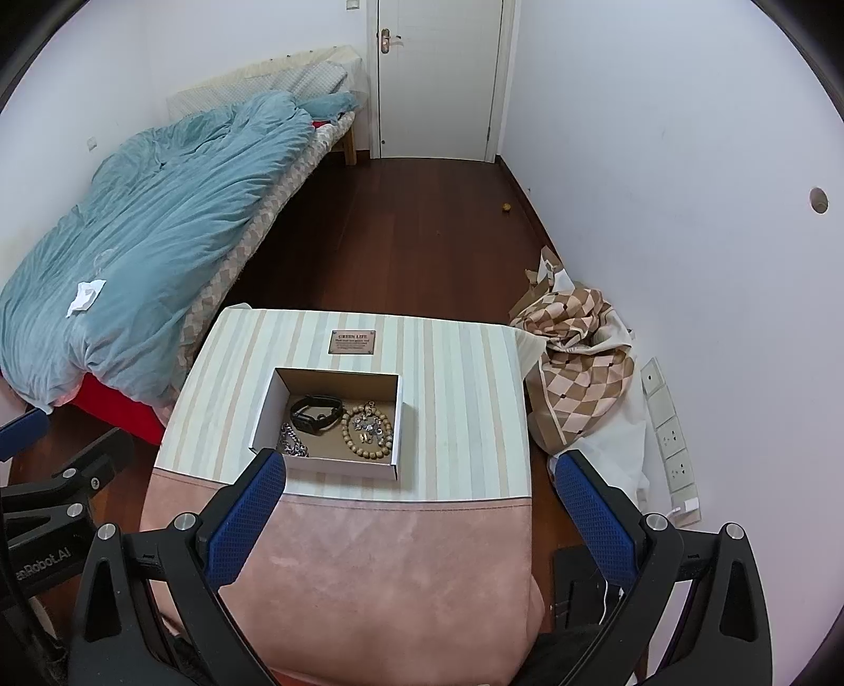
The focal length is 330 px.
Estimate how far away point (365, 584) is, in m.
0.321
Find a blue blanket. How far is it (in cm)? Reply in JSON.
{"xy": [165, 208], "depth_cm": 61.1}
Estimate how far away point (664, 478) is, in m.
0.603
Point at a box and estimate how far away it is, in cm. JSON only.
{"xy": [326, 444], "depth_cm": 42.6}
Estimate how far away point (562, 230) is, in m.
1.251
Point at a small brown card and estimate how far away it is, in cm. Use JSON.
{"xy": [344, 341], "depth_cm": 52.9}
